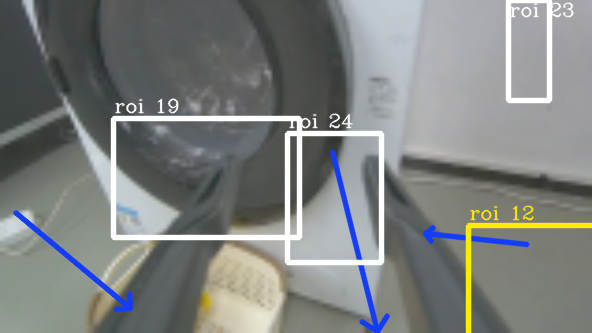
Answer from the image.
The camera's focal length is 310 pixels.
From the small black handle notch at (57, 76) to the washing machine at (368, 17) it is 481 millimeters.
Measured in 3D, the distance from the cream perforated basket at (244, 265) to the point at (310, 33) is 458 millimeters.
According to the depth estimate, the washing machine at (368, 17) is 295 millimeters from the camera.
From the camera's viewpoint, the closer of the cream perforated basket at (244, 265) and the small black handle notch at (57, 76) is the small black handle notch.
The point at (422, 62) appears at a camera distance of 796 millimeters.
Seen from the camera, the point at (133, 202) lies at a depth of 663 millimeters.
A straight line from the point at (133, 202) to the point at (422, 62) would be 781 millimeters long.
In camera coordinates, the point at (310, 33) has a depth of 293 millimeters.
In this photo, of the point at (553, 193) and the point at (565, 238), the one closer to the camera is the point at (565, 238).
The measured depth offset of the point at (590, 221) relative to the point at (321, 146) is 429 millimeters.
